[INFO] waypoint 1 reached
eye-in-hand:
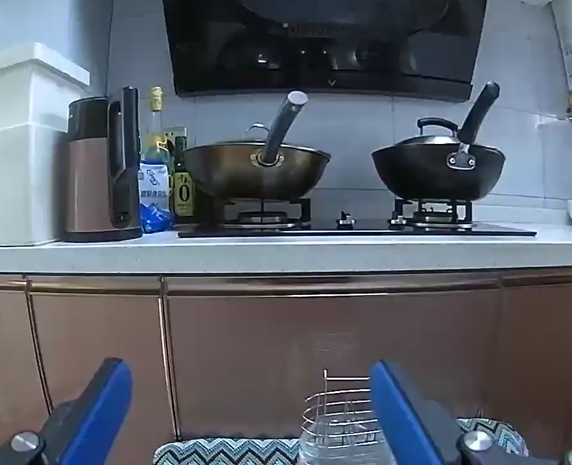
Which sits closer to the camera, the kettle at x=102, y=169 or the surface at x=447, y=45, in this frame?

The kettle at x=102, y=169.

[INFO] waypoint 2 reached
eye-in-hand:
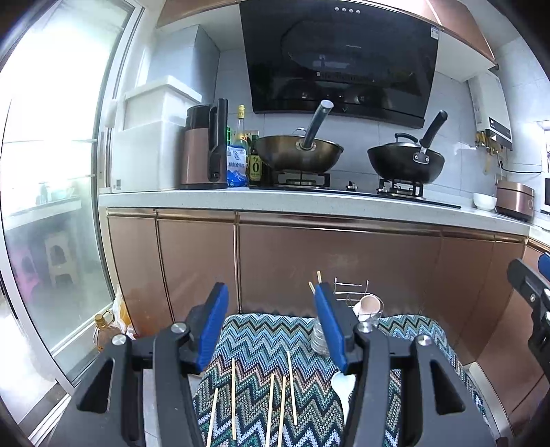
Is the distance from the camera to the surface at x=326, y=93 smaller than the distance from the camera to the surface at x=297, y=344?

No.

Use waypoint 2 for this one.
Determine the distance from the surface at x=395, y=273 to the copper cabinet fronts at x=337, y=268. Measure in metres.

0.168 m.

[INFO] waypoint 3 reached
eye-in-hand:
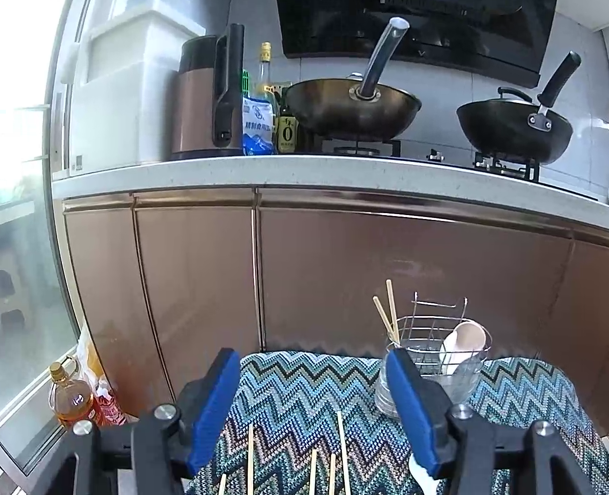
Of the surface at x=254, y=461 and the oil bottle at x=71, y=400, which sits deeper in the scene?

The oil bottle at x=71, y=400.

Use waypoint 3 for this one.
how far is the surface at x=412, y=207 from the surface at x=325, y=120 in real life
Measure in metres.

0.326 m.

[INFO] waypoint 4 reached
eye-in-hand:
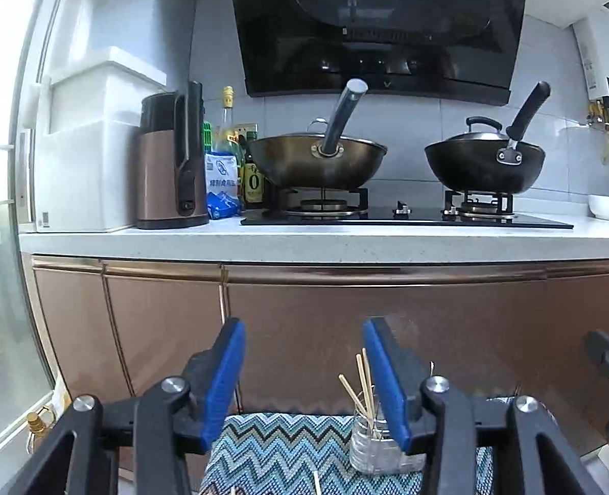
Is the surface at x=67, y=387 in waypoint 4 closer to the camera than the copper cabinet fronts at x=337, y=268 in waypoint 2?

No.

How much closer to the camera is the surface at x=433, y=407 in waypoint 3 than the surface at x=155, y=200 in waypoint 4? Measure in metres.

0.449 m.

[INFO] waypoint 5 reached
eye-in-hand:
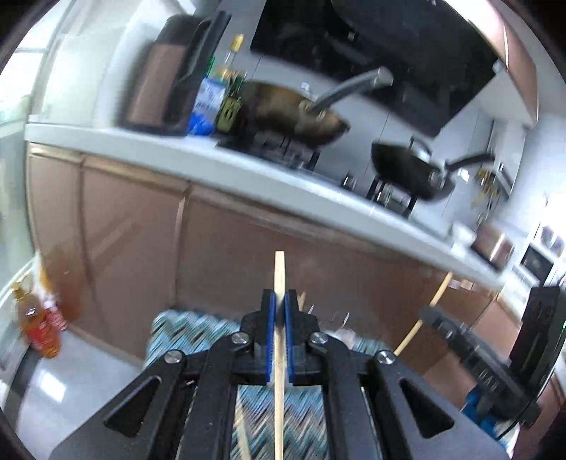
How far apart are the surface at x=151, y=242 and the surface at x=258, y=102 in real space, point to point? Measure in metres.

0.391 m.

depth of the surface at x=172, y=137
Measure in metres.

0.339 m.

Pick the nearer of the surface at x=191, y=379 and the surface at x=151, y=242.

The surface at x=191, y=379.

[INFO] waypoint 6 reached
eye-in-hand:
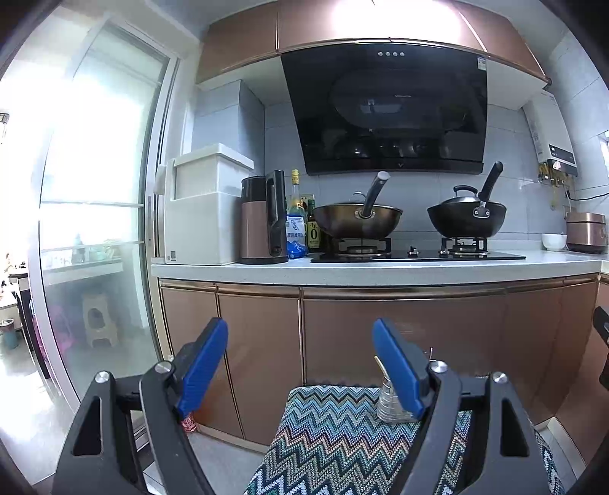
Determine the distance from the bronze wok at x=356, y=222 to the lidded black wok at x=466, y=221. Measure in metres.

0.375 m.

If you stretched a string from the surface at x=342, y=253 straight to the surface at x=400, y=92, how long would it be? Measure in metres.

0.664 m.

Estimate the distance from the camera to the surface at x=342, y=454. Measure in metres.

0.328 m.

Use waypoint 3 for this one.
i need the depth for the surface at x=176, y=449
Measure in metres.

0.060 m.

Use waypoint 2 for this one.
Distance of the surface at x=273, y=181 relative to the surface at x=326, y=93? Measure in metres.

0.505 m.

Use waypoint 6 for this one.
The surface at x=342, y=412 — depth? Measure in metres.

0.464 m.

